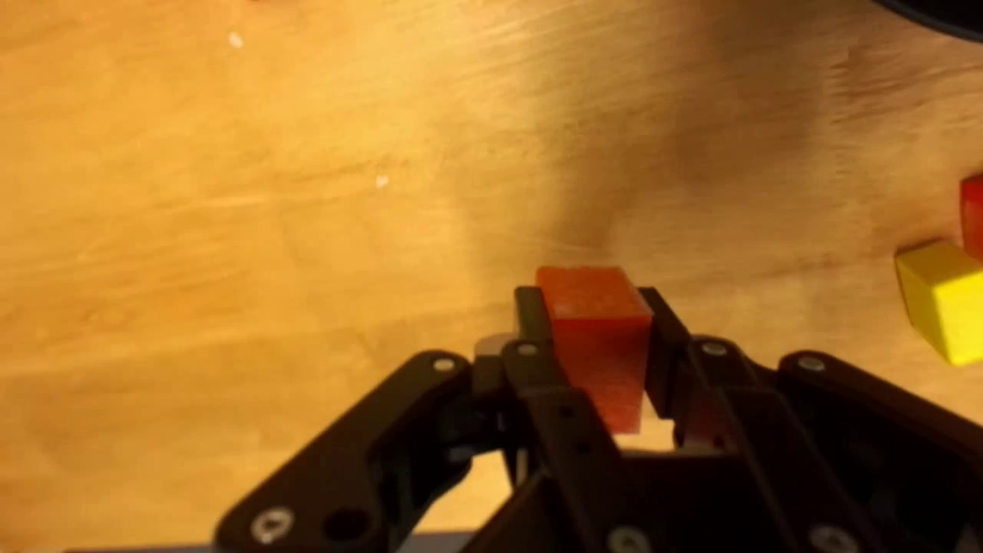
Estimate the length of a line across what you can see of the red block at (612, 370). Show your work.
Actual span ≈ 5.0 cm
Edge pixels: (586, 267), (629, 433)
Span in the image = √((629 - 586)² + (433 - 267)²) = 171 px
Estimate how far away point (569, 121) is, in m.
0.215
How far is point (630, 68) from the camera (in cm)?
20.3
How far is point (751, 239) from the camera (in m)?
0.226
